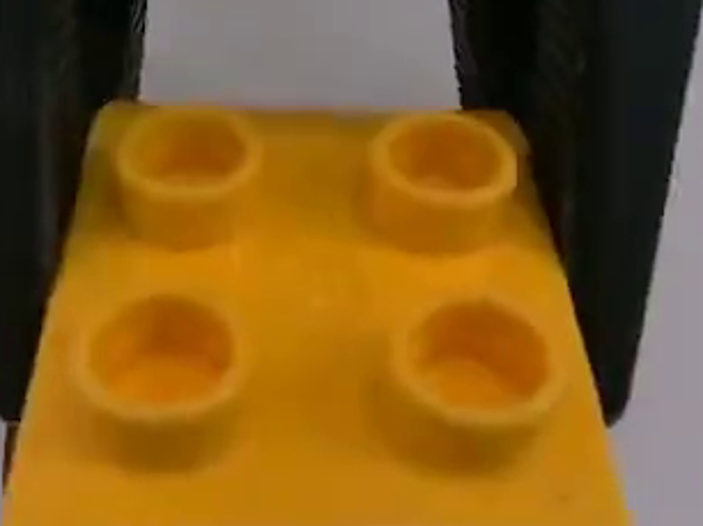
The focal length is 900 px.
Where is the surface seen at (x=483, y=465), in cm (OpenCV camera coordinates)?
(0.8, 1.2, 5.1)

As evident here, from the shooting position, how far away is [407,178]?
0.068m

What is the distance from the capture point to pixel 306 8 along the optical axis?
0.641 feet

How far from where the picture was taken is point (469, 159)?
0.068 m

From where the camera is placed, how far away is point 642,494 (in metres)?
0.120

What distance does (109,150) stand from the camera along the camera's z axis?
0.226ft

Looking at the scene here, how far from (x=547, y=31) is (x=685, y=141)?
117mm

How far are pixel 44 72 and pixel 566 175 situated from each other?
0.037 m

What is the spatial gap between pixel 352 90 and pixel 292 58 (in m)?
0.015

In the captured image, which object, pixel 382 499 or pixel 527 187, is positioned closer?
pixel 382 499

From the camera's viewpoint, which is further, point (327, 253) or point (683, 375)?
point (683, 375)

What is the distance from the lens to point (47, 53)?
0.061m

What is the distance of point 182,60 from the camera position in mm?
179

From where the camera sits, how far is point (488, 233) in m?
0.065

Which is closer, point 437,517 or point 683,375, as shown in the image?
point 437,517

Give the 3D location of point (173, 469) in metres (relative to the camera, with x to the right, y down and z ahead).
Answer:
(-0.010, 0.012, 0.049)

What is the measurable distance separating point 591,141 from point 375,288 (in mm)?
18

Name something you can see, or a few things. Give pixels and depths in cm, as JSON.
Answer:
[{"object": "round studs", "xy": [474, 359], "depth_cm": 5.8}]
